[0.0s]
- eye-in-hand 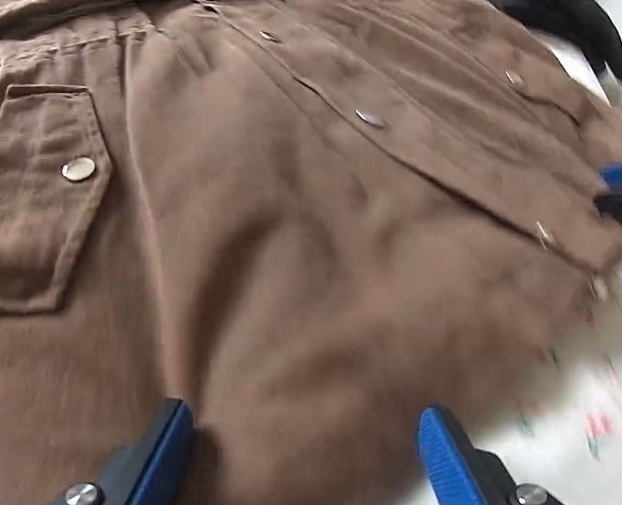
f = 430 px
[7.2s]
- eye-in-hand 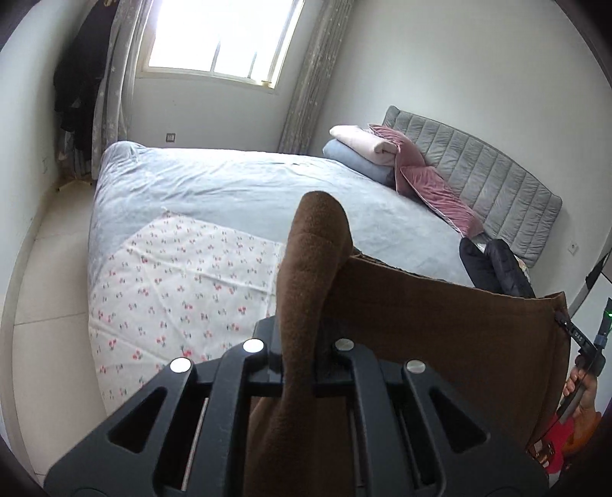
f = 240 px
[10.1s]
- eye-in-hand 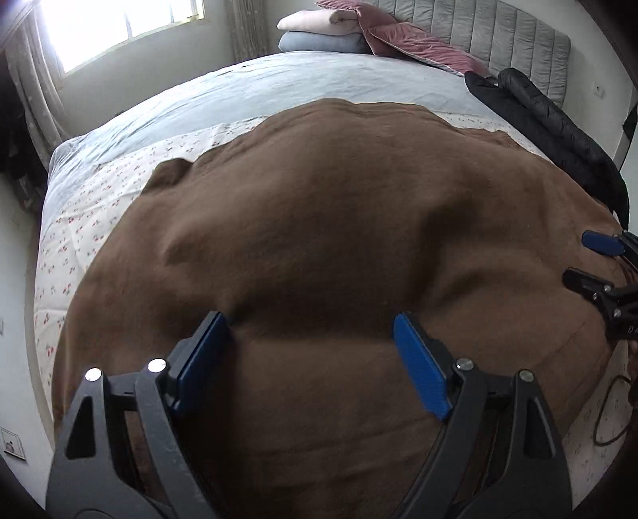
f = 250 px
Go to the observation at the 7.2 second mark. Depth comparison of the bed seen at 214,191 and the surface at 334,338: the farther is the bed seen at 214,191.
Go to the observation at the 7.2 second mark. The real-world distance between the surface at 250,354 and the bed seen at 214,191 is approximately 70.1 centimetres.
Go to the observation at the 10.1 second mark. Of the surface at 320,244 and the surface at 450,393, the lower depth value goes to the surface at 450,393.
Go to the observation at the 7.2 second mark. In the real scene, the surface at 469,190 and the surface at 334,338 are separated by 186.2 centimetres, point to point.
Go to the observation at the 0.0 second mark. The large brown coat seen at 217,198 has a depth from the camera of 17.6 centimetres.
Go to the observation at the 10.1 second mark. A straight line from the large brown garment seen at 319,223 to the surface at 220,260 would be 5.4 centimetres long.
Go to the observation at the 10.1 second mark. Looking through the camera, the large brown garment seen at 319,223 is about 12.1 centimetres away.
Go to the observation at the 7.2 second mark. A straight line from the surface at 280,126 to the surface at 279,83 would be 48.1 centimetres long.
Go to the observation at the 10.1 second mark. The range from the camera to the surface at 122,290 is 11.8 centimetres.
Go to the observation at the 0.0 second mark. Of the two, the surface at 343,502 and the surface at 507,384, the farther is the surface at 507,384.
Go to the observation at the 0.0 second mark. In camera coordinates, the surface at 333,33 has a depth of 30.9 centimetres.
